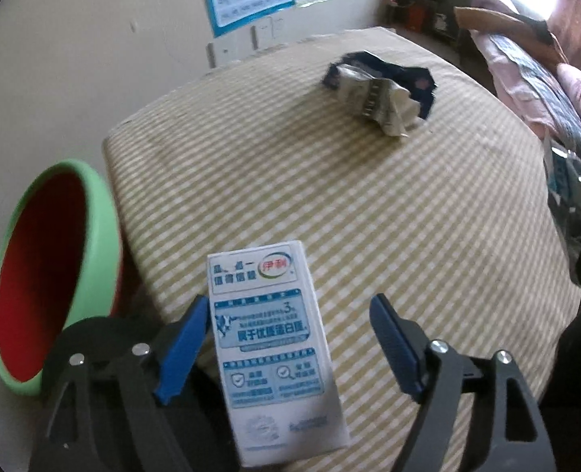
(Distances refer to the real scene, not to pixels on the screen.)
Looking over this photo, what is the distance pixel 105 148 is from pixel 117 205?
11.0 cm

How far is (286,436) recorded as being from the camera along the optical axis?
3.34 inches

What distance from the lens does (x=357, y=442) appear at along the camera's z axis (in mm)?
111

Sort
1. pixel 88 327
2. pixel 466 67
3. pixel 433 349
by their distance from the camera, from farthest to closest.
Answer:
1. pixel 466 67
2. pixel 88 327
3. pixel 433 349

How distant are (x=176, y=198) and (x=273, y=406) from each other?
16.4cm

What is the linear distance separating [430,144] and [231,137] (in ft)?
0.632

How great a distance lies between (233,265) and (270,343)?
0.041 metres

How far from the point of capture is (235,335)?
0.104m

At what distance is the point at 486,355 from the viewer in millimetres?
126

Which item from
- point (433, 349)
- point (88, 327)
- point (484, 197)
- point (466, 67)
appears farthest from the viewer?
point (466, 67)

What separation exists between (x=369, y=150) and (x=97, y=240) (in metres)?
0.231

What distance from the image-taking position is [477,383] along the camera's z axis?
0.184ft

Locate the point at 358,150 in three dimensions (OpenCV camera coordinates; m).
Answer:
(0.059, -0.074, 0.201)

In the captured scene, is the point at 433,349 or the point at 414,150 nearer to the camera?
the point at 433,349

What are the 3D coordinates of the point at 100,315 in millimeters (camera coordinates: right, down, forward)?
(-133, 56, 130)

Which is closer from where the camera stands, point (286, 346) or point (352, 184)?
point (286, 346)

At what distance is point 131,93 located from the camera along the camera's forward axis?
1.191ft

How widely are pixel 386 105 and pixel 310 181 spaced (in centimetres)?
10.4

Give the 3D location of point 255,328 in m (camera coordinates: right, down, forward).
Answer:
(-0.016, 0.042, 0.106)

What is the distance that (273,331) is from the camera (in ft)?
0.347

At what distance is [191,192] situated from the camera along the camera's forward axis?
18.6cm

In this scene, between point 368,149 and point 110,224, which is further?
point 368,149

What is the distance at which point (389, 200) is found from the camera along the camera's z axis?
0.180m
